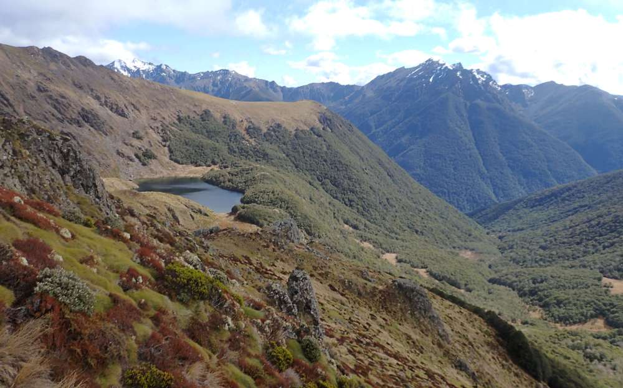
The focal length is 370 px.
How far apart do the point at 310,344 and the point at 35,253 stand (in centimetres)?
1648

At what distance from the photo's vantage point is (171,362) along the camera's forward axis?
14430 millimetres

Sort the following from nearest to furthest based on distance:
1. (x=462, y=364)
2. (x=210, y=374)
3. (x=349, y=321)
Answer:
(x=210, y=374)
(x=349, y=321)
(x=462, y=364)

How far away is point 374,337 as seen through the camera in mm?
47000

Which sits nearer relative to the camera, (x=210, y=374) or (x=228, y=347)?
(x=210, y=374)

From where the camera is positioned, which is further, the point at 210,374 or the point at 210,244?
the point at 210,244

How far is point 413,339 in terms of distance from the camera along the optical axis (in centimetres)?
5900

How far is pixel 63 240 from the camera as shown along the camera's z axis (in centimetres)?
1847

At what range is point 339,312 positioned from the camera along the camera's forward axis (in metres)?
50.7

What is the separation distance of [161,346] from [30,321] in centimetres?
478

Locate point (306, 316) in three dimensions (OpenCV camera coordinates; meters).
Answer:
(-0.45, 11.69, 35.28)

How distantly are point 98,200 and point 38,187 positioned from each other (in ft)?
19.5

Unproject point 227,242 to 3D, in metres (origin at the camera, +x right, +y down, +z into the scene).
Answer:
(-13.79, 8.00, 60.94)

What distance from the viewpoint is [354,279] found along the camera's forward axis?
70.2 metres

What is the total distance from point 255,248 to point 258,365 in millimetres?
45501

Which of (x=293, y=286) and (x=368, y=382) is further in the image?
(x=293, y=286)

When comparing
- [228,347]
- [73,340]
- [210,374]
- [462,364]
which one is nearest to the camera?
[73,340]

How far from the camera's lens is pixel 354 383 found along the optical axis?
24812mm

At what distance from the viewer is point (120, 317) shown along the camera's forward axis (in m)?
14.8

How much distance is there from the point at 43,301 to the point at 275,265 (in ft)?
158

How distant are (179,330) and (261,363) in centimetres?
481

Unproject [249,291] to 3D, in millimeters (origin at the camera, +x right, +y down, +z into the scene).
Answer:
(-5239, 8214, 31297)

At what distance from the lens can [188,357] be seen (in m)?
15.2
